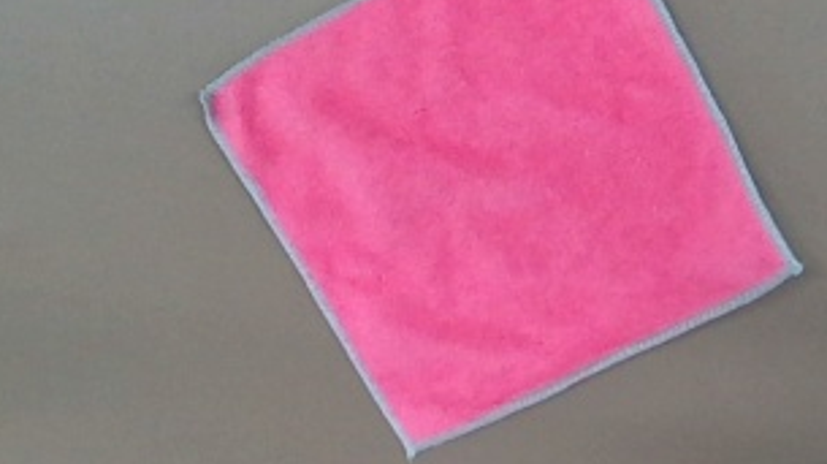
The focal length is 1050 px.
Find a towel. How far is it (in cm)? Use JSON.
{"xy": [486, 153], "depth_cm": 56.0}
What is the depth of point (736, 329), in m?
0.580
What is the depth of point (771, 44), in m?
0.541
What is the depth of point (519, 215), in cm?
56.8
